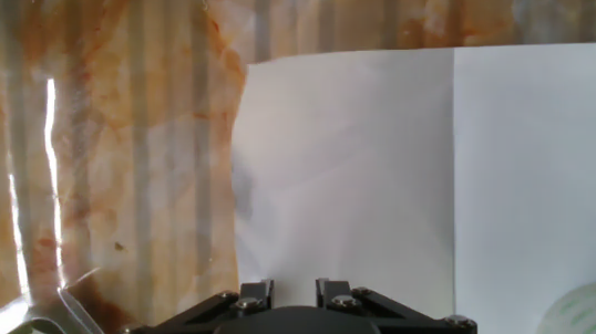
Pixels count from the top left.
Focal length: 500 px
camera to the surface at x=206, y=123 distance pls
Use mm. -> Depth: 321 millimeters.
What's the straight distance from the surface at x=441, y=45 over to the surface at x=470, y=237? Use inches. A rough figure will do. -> I get 5 inches.
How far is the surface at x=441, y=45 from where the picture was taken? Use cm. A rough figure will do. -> Roughly 31 centimeters from the viewpoint.
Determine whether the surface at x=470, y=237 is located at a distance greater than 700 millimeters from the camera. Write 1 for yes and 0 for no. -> 0
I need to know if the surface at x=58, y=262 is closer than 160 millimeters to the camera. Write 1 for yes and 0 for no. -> 0
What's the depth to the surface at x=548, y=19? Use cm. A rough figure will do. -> Depth: 30 centimeters.
